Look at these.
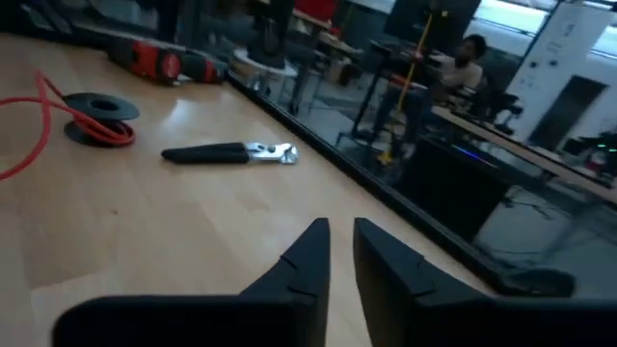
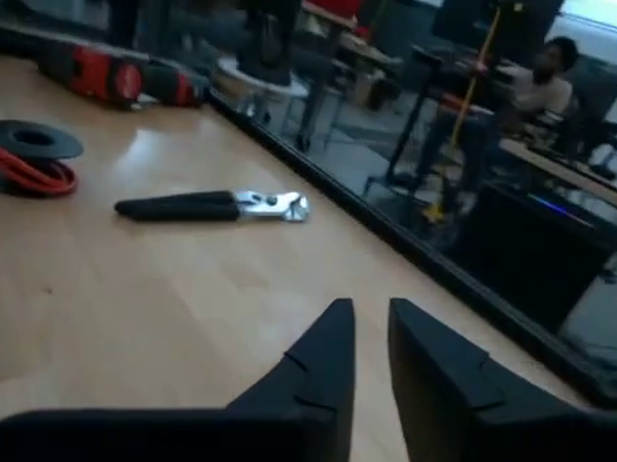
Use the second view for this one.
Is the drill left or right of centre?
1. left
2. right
1.
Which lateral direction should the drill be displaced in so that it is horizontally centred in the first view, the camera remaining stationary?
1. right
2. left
1.
